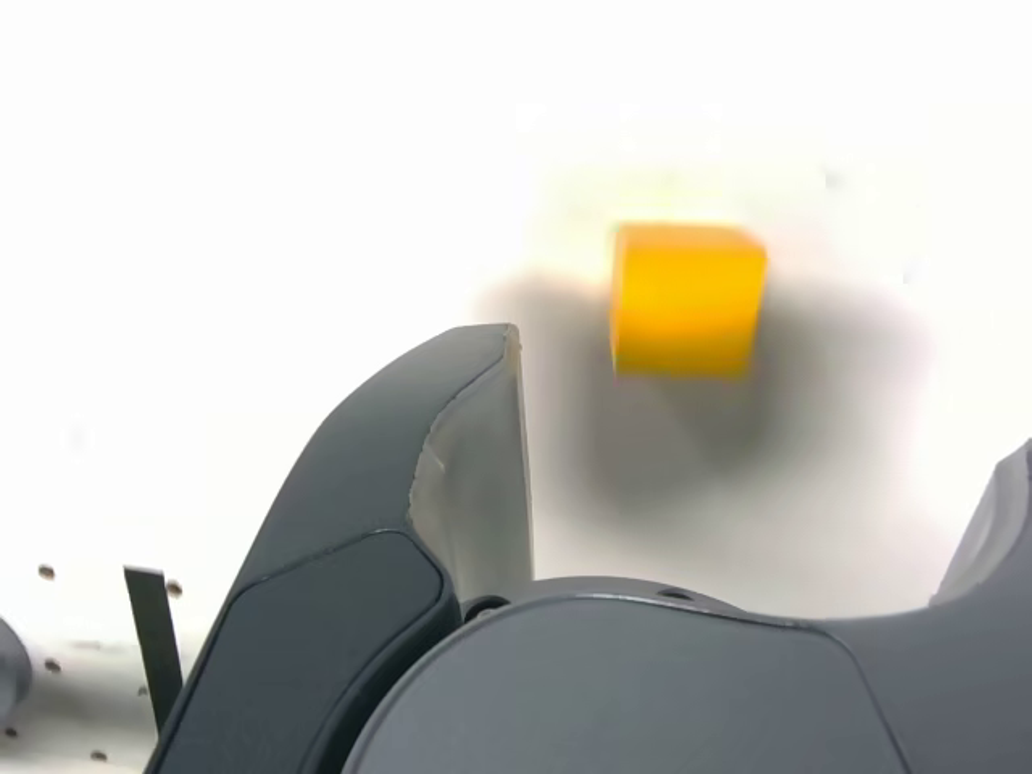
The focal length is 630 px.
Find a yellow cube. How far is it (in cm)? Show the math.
Location: (686, 281)
Opposite edges: (611, 297), (760, 302)
Span in pixels = √((760 - 611)² + (302 - 297)²) = 149 px
Physical span ≈ 4.3 cm
Distance = focal length × physical span / span in pixels = 630 × 4.3 / 149 = 18.2 cm
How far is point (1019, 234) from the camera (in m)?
0.20
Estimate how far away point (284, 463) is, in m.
0.27
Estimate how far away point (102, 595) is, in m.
0.31
